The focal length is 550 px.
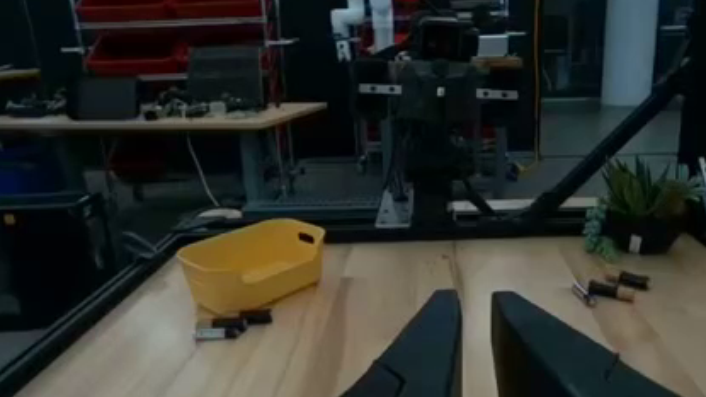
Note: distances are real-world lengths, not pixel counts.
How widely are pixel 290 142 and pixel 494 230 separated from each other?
333.6 centimetres

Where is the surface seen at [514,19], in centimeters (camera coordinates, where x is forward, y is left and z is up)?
(420.4, -126.2, 139.0)

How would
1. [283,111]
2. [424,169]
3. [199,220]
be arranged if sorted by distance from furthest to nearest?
1. [283,111]
2. [199,220]
3. [424,169]

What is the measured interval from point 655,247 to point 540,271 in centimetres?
15.8

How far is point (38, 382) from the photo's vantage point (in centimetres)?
52.0

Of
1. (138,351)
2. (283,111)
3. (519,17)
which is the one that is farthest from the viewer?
(519,17)

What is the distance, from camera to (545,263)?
66.2 cm

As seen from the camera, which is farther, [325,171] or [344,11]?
[325,171]

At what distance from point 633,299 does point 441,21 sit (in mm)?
368

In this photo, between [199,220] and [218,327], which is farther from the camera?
[199,220]

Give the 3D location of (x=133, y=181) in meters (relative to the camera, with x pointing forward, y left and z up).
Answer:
(3.585, 1.329, 0.099)

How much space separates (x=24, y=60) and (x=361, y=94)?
398.7cm

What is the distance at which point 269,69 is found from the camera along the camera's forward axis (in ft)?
11.402

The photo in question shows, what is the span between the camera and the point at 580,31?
4.214 meters

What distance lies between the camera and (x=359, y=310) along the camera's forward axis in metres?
0.591

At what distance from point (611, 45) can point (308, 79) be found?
7.930 feet

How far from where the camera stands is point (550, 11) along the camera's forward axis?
419.9 centimetres

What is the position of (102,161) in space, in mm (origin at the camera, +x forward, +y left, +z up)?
(3685, 1548, 229)

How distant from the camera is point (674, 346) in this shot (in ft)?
1.507

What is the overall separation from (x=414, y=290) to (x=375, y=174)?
3560 mm

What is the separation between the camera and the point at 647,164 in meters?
0.666

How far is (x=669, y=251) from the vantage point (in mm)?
661

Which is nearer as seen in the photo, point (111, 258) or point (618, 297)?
point (618, 297)
